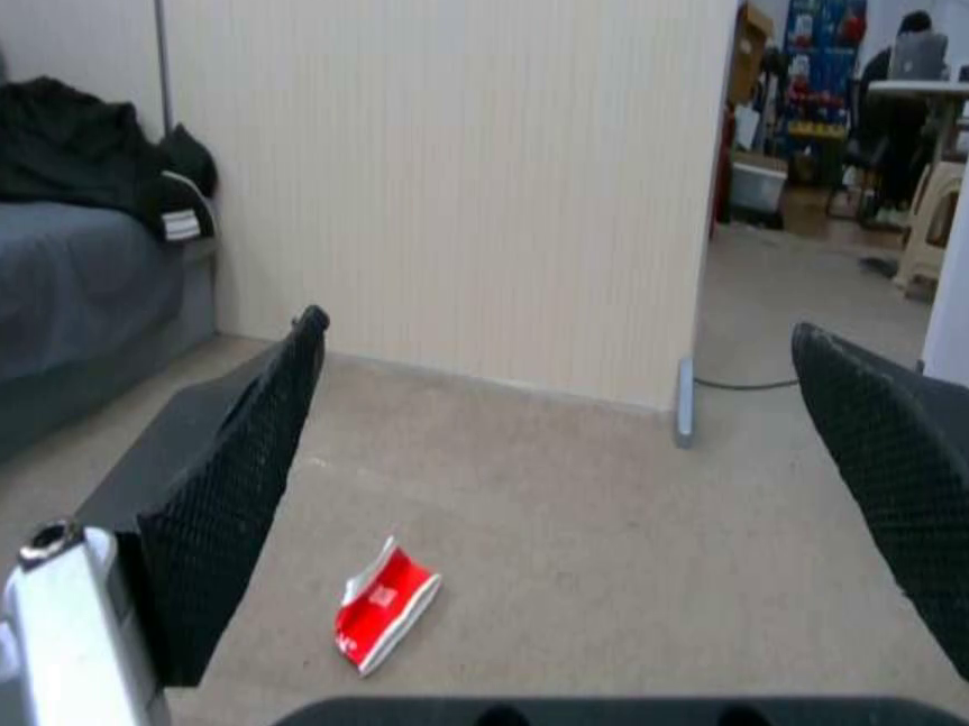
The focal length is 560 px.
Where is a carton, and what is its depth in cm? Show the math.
Location: (385, 607)
Edges: (339, 653), (416, 561)
Apparent size = sqrt((416 - 339)^2 + (653 - 561)^2) = 120 px
True size: about 15.1 cm
Distance from the camera = focal length * true size / apparent size = 560 * 15.1 / 120 = 70.5 cm
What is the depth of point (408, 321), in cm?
139.5
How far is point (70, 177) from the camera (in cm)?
115.7
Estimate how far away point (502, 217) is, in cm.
129.9
